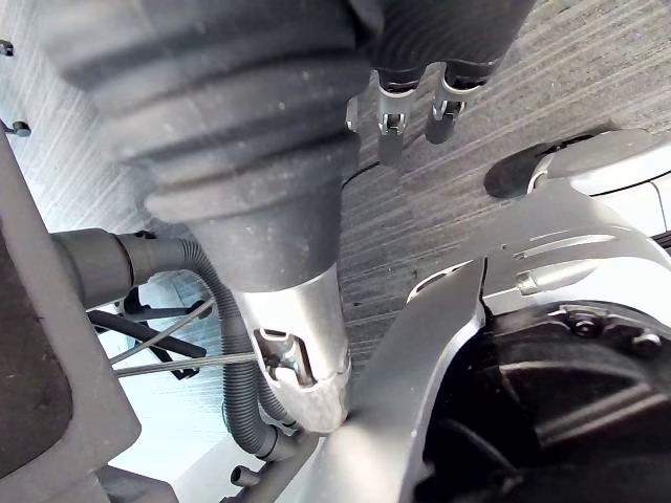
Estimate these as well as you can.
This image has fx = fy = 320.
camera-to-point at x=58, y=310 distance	25.0 cm
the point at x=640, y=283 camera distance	9.7 cm
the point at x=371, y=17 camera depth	5.3 cm
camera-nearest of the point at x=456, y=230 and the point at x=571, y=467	the point at x=571, y=467
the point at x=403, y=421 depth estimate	7.1 cm
